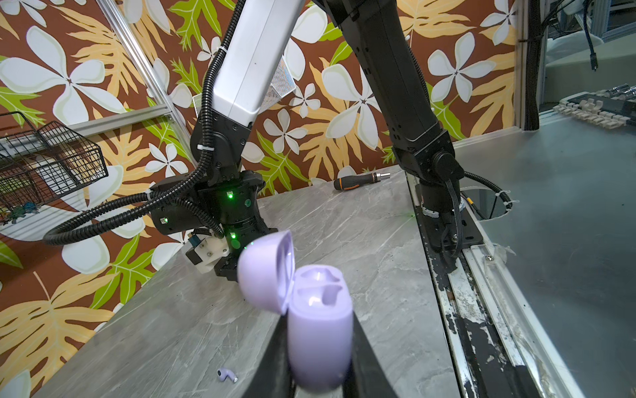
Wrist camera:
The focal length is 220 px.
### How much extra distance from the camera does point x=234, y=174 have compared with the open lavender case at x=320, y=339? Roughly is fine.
approx. 8 inches

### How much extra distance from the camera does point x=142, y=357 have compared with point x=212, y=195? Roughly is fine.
approx. 4 inches

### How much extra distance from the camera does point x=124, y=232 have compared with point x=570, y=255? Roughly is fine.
approx. 14 inches

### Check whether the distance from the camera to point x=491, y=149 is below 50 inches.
yes

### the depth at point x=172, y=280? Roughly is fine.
approx. 23 inches

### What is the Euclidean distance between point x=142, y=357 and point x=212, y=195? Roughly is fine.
approx. 13 inches

